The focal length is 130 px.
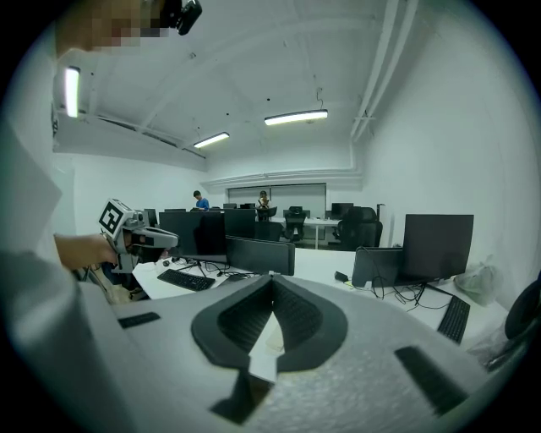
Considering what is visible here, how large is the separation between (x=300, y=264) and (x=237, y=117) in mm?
3613

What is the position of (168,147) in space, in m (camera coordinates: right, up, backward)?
(-3.460, 2.208, -3.338)

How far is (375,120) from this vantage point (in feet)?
6.033

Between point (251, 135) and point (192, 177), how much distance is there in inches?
106.02

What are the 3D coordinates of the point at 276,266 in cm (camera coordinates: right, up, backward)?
(3.8, -36.6, -82.8)

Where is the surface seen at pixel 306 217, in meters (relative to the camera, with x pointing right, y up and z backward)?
(1.052, -0.142, -3.736)

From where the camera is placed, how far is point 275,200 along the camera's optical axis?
433.2 centimetres

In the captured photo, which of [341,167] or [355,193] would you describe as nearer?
[341,167]

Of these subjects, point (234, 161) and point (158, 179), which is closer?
point (158, 179)

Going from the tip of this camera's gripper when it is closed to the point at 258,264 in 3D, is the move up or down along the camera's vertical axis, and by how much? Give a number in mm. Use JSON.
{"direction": "down", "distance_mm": 319}

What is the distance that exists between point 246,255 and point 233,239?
6.13 inches

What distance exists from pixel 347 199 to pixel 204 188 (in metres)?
5.215

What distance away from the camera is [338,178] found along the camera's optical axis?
3376mm

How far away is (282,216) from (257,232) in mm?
2555

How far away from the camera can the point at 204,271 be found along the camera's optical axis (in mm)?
889

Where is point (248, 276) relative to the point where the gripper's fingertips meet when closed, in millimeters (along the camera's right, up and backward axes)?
(-159, -400, -746)

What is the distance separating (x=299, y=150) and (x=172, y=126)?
3836 mm

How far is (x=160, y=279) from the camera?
2.280 feet

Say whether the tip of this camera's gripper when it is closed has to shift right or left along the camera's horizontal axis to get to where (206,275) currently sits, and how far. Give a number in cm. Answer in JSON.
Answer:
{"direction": "left", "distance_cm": 47.3}

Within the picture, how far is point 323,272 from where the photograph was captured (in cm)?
88.0

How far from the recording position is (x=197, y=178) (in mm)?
4534

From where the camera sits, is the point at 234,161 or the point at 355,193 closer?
the point at 355,193

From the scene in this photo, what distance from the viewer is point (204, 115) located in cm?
257.4

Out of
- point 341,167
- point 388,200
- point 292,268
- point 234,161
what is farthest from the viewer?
point 234,161

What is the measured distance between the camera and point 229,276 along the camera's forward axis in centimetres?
85.0

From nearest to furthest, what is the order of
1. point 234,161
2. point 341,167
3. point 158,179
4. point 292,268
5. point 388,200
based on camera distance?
point 292,268, point 388,200, point 341,167, point 158,179, point 234,161

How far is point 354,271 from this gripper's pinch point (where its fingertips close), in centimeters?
79.4
